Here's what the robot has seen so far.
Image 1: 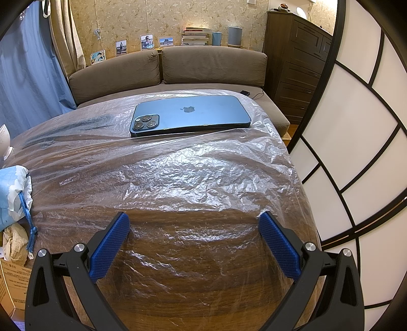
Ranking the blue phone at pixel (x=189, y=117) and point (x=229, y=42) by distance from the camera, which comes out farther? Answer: point (x=229, y=42)
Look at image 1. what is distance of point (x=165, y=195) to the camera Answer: 0.123 meters
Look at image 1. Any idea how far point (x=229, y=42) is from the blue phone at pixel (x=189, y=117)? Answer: 1.552 meters
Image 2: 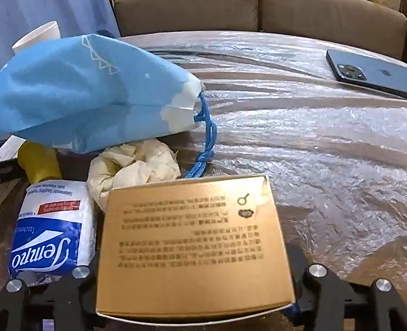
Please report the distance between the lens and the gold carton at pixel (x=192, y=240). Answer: 0.067 meters
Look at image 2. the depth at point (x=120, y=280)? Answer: 0.061 meters
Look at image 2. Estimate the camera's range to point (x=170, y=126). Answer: 0.142 meters
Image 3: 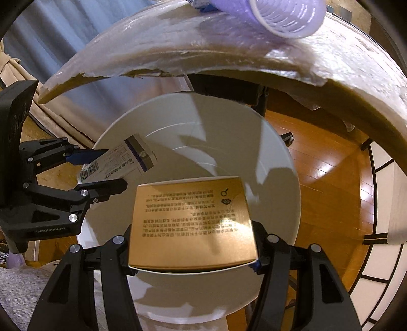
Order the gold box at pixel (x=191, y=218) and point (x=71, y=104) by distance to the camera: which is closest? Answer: the gold box at pixel (x=191, y=218)
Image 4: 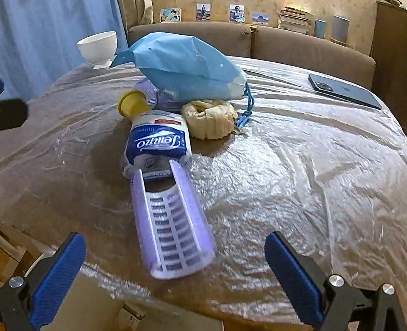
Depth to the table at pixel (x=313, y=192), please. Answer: 0.174 meters
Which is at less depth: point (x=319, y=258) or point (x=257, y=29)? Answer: point (x=319, y=258)
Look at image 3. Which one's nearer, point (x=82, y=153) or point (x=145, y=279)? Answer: point (x=82, y=153)
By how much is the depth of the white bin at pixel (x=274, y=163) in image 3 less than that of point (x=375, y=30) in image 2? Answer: 0.836 meters
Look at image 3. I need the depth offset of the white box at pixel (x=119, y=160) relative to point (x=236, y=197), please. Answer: 0.070 meters
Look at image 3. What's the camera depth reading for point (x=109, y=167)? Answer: 0.138 meters
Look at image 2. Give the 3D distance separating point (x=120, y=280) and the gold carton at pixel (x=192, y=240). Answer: 0.025 meters
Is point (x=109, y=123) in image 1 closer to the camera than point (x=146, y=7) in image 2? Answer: yes
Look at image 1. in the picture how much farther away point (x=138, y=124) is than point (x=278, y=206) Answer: 0.051 meters
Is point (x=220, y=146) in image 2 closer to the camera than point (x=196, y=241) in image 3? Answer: no
